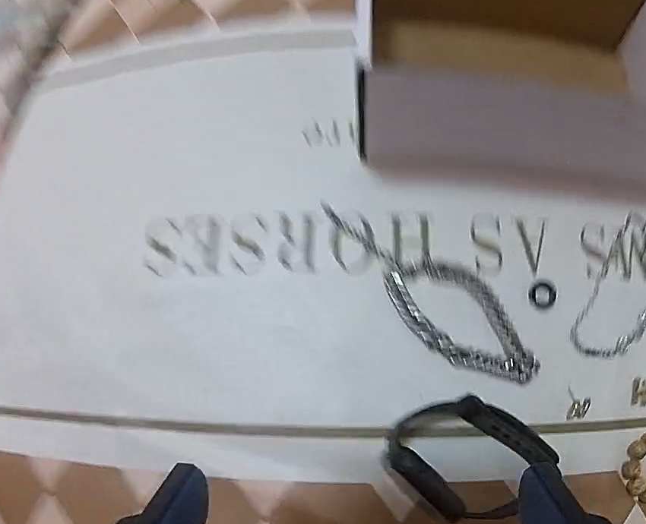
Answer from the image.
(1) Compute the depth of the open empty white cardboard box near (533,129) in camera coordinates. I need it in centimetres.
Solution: 20.5
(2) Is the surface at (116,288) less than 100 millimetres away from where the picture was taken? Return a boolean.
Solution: False
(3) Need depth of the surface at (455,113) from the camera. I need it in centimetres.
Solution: 20.5
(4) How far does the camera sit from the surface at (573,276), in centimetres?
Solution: 20.7
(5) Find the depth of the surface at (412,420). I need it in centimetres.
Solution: 19.2
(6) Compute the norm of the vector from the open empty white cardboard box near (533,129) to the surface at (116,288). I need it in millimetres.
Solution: 222
